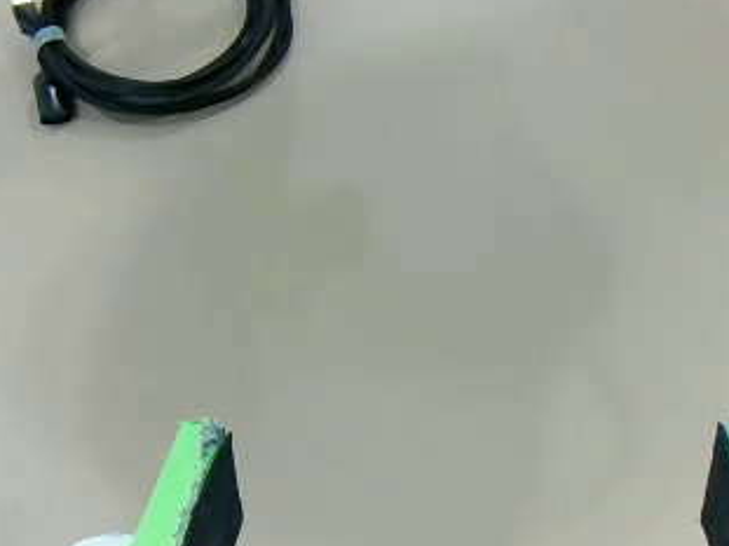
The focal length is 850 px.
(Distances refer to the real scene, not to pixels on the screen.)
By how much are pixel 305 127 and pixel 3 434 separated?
21.7cm

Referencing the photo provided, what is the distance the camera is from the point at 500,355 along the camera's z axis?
1.254ft

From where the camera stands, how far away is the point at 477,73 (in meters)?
0.453

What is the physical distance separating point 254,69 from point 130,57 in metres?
0.080

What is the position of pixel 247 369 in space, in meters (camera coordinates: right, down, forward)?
(-0.054, 0.044, 0.384)

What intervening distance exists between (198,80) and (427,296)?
0.554 feet

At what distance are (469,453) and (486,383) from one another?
0.110 ft

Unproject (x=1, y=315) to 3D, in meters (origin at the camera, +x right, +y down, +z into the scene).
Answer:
(-0.182, 0.022, 0.400)

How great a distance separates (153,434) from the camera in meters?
0.371

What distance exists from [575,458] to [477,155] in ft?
0.530

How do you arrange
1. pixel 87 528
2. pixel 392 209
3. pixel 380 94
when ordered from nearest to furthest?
pixel 87 528
pixel 392 209
pixel 380 94

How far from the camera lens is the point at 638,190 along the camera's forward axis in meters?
0.417

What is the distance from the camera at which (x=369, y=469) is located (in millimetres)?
362

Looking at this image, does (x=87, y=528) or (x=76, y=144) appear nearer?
(x=87, y=528)

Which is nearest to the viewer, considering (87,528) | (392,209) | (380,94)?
(87,528)

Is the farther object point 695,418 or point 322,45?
point 322,45

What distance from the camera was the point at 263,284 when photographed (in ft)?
1.318

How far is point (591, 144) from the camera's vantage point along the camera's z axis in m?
0.431

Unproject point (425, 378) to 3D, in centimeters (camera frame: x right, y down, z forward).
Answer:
(2.7, 4.7, 37.8)

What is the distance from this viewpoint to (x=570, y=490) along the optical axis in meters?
0.353

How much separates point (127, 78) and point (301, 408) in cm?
20.1

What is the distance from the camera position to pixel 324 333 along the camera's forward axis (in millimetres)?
390

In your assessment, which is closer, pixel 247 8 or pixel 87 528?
pixel 87 528
